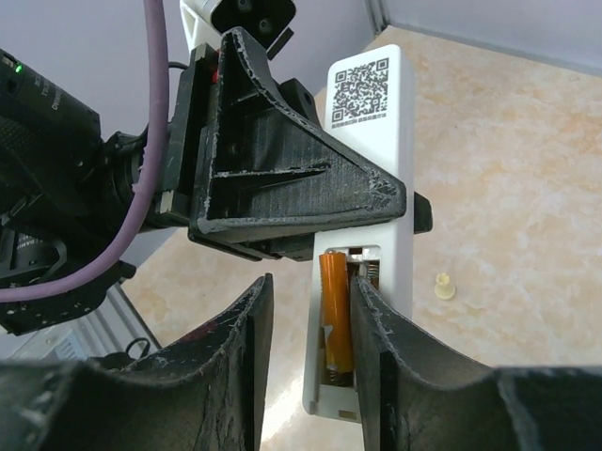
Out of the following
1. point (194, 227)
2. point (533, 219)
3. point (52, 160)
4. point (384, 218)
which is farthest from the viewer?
point (533, 219)

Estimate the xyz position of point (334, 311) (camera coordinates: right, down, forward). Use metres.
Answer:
(0.012, 0.031, 0.145)

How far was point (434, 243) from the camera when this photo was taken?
0.519 metres

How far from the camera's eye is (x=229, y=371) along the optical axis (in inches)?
2.93

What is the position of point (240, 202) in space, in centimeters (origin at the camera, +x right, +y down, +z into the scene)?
(-2.6, -1.0, 17.5)

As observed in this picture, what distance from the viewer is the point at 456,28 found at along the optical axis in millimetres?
719

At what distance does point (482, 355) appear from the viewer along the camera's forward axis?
42.9 centimetres

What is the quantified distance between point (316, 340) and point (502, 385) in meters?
0.118

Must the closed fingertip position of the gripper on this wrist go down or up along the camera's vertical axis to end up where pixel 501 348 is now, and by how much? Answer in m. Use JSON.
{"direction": "down", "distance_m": 0.111}

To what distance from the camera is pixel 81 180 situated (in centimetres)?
22.1

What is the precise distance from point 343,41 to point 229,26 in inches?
26.14

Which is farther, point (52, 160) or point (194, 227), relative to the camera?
point (52, 160)

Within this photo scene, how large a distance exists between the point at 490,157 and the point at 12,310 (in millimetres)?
555

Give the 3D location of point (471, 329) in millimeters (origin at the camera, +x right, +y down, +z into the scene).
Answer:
(193, 117, 446)

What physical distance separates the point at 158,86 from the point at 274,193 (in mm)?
59

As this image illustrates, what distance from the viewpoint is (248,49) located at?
7.29 inches

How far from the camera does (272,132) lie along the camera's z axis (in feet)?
0.583

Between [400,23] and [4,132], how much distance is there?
0.795 m

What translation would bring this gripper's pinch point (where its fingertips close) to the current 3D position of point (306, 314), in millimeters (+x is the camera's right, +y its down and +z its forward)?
(3, 95, 385)

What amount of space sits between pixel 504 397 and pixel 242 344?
62 millimetres

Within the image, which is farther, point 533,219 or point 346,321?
point 533,219

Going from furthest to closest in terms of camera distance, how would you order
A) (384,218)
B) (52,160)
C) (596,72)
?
(596,72) > (52,160) > (384,218)

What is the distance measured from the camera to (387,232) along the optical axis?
0.145 m

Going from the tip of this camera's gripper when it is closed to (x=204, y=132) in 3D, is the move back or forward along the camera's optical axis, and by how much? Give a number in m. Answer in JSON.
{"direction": "forward", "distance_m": 0.030}

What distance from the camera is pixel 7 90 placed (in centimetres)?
18.5

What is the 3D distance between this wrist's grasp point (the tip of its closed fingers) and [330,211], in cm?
2.8

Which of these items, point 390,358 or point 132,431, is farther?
point 390,358
